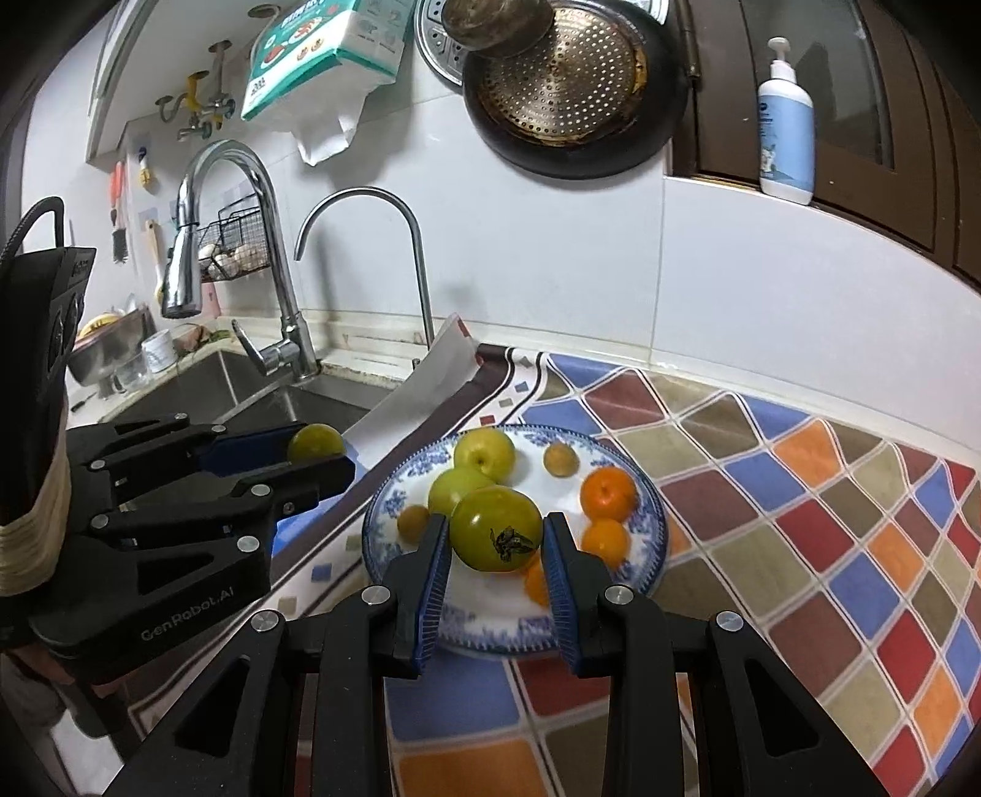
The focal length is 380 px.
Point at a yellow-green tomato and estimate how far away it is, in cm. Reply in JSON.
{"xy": [495, 526], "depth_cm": 10.6}
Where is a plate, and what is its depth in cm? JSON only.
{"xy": [488, 612], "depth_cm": 20.3}
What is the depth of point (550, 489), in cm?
29.5
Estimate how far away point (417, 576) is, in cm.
8.6
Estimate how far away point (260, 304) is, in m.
0.710
